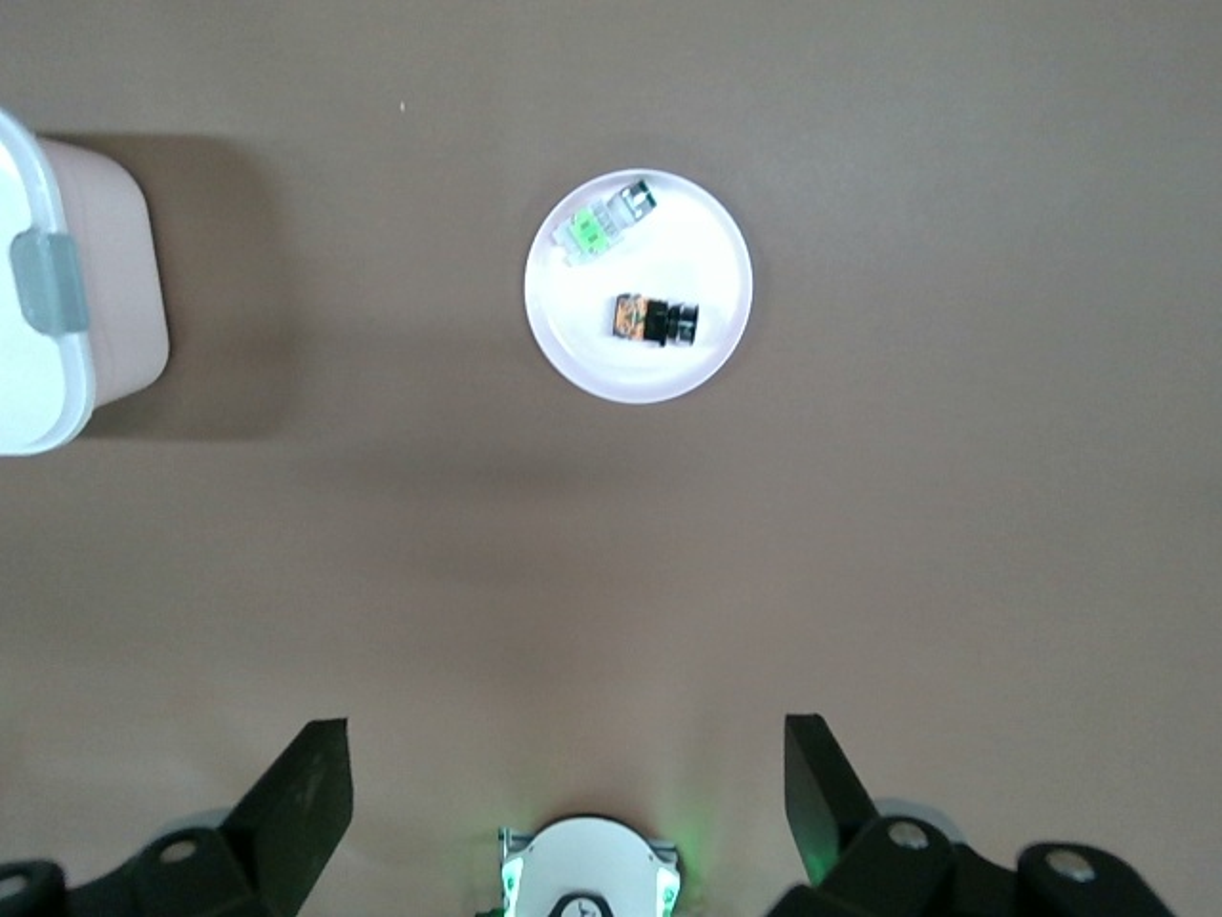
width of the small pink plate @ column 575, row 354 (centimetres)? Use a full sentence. The real width of the small pink plate @ column 575, row 354 is roughly 18.6 cm.
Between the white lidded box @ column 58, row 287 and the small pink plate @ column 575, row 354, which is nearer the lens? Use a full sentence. When the small pink plate @ column 575, row 354 and the white lidded box @ column 58, row 287 are compared by distance to the camera, the closer is the white lidded box.
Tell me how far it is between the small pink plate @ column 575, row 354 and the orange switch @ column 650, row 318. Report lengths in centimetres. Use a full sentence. Taking depth into account, the small pink plate @ column 575, row 354 and the orange switch @ column 650, row 318 are 7.2 cm apart.
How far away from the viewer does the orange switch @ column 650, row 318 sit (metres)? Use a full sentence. Along the camera's viewing axis, the orange switch @ column 650, row 318 is 0.598 m out.
